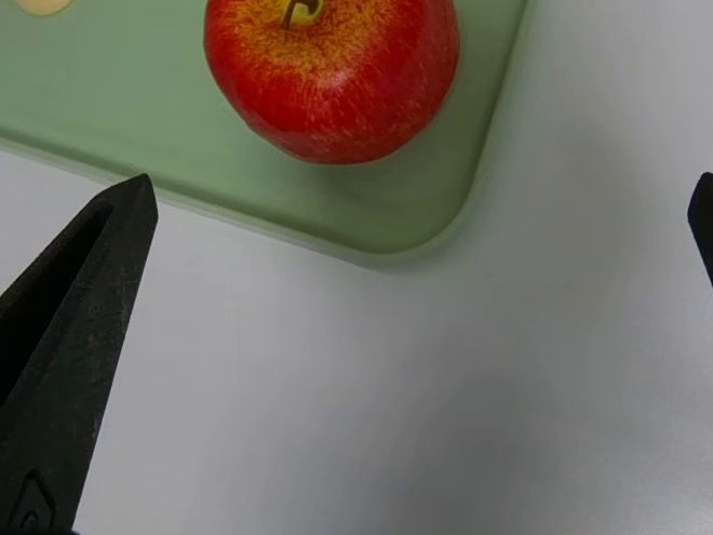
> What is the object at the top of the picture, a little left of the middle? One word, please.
Apple
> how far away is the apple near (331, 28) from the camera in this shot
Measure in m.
0.191 meters
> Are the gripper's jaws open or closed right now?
They are open.
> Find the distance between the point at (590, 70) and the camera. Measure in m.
0.236 meters
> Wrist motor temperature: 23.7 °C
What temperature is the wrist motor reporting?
The wrist motor is reporting 23.7 °C.
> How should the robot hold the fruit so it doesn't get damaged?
Gently, to avoid bruising it.
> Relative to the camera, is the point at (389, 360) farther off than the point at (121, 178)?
No
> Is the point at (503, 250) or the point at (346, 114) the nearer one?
The point at (346, 114)
